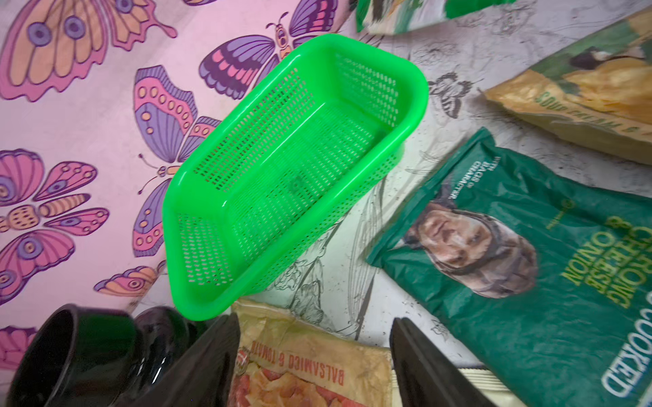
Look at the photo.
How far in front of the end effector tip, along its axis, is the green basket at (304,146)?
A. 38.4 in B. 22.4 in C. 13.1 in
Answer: C
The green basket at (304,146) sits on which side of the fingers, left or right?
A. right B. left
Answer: B
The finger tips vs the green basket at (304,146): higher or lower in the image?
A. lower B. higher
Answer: A
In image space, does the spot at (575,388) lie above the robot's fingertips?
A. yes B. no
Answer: B
